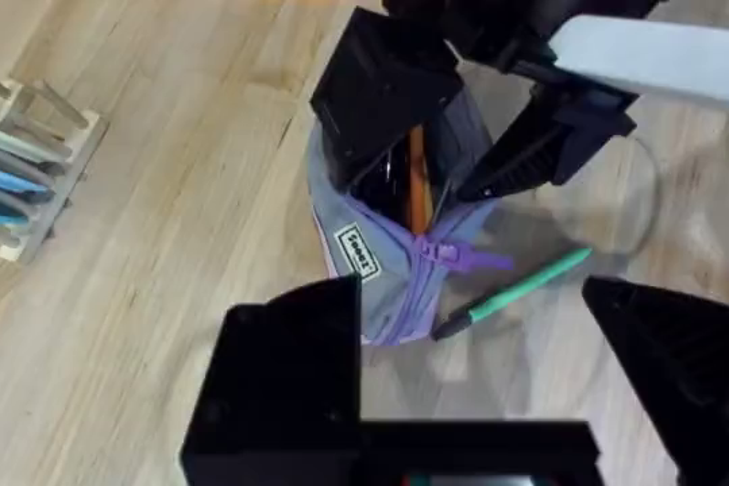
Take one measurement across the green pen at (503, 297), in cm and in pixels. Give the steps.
Actual size ≈ 14.2 cm
Edge pixels: (433, 334), (591, 253)
Apparent size = √((591 − 433)² + (334 − 253)²) = 178 px
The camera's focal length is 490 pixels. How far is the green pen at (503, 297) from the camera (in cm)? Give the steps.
Depth = focal length × actual size ÷ apparent size = 490 × 14.2 ÷ 178 = 39.1 cm
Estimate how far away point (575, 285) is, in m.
0.387
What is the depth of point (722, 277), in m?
0.396
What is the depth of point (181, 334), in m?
0.360
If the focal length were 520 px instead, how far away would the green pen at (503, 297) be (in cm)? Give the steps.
Depth = focal length × actual size ÷ apparent size = 520 × 14.2 ÷ 178 = 41.5 cm
